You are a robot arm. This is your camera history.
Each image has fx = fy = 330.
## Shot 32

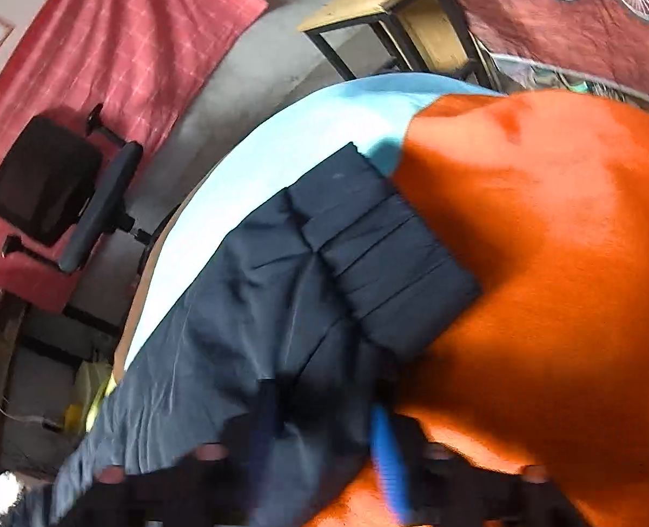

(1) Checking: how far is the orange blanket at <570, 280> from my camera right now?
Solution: 9.1cm
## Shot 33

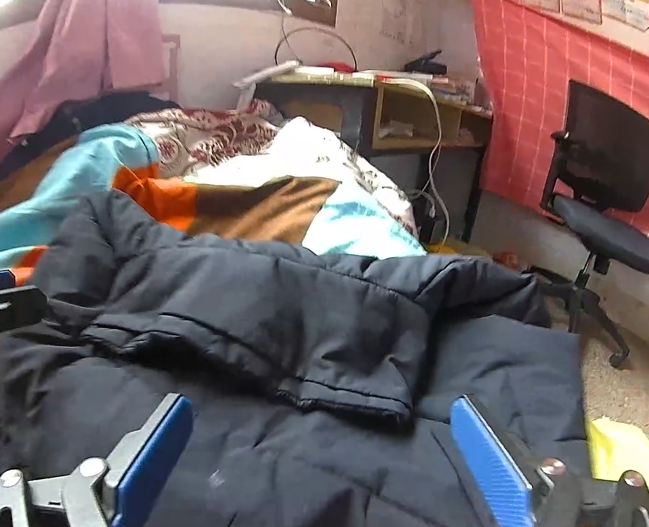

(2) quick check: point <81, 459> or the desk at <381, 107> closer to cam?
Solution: point <81, 459>
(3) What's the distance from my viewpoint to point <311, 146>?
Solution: 49.6cm
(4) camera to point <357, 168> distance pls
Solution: 49.8cm
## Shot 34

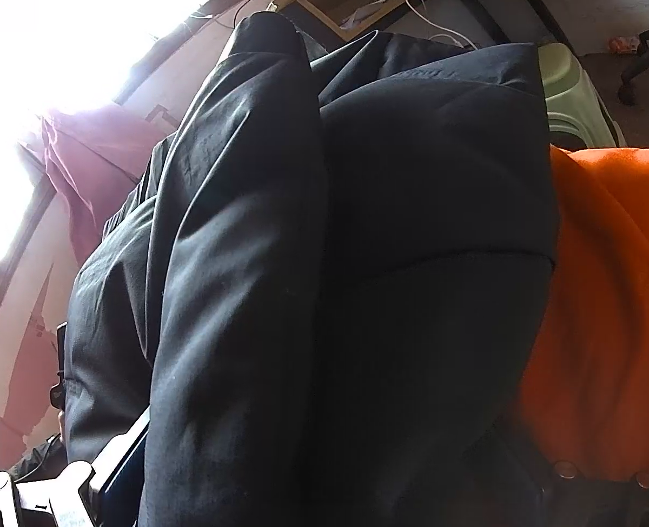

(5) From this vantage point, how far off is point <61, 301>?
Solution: 72.7cm
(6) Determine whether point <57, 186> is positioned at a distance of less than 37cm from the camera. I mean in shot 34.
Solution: nope
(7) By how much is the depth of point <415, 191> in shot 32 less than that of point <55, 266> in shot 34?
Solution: 56.3cm
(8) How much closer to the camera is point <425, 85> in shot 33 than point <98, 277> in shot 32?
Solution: 40.7cm
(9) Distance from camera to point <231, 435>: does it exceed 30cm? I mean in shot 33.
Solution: nope
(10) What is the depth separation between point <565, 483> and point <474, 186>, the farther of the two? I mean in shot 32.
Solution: 7.1cm
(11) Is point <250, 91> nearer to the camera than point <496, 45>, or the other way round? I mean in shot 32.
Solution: point <496, 45>
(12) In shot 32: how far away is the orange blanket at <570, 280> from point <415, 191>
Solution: 8.1cm
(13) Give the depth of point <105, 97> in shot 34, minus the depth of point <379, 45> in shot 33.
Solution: -38.2cm
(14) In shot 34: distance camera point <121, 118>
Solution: 68.2cm
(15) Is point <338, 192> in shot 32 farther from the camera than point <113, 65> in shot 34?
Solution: nope
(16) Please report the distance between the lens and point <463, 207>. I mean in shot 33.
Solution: 157.3cm
